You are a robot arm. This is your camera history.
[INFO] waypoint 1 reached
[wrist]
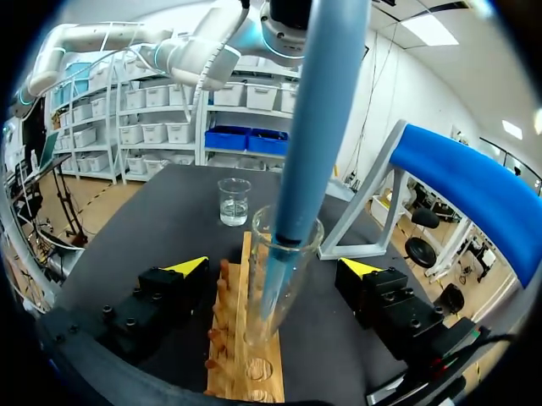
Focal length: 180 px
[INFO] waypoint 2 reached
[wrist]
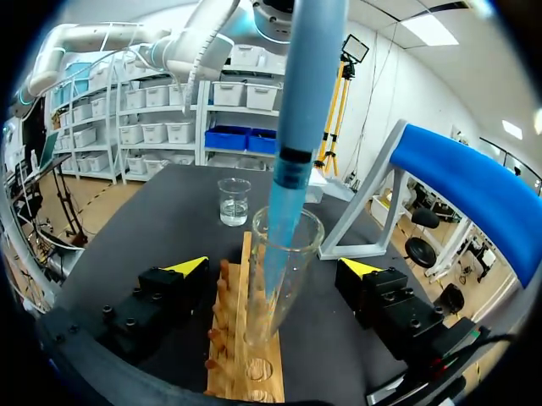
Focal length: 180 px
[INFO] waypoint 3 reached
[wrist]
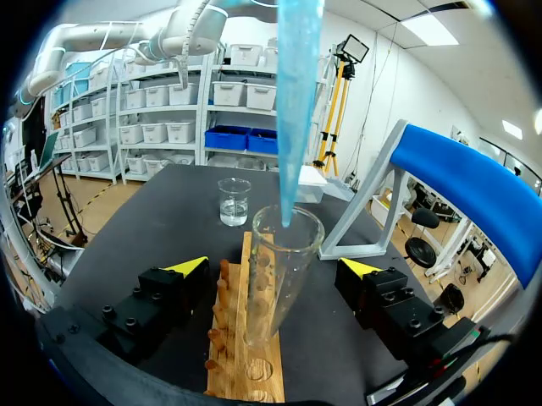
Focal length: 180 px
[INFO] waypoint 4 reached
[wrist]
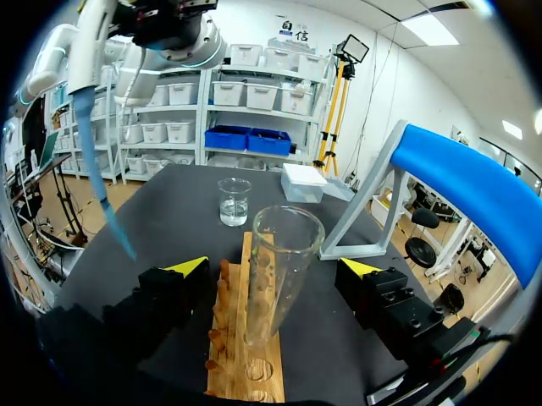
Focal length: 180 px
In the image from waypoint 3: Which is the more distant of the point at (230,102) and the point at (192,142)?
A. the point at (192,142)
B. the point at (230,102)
A
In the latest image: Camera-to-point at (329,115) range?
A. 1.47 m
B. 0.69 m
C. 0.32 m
A
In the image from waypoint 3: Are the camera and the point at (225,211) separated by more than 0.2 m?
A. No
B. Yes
B
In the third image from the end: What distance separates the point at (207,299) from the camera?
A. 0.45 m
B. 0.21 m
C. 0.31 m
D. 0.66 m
B
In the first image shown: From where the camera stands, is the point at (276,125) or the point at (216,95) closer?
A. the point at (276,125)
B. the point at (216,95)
B
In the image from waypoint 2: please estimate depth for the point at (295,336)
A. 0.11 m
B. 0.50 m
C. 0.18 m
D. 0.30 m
C
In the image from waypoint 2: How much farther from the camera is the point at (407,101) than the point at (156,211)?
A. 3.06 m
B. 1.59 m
B
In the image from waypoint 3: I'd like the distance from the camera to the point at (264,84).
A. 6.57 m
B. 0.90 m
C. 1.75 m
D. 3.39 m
C
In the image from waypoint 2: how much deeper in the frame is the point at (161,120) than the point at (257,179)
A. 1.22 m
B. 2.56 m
A
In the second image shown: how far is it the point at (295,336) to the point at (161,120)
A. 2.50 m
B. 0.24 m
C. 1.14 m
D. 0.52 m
A
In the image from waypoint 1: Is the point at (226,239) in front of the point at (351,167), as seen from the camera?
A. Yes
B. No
A
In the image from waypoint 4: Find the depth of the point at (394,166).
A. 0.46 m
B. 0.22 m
B
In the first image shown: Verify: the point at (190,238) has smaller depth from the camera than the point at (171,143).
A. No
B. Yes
B
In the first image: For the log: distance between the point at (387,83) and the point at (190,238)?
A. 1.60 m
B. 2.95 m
B
